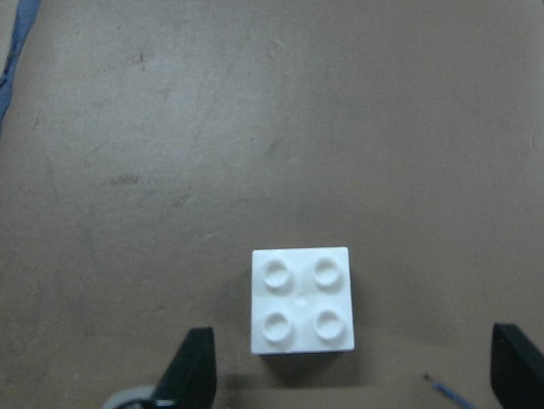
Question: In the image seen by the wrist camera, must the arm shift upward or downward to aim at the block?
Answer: up

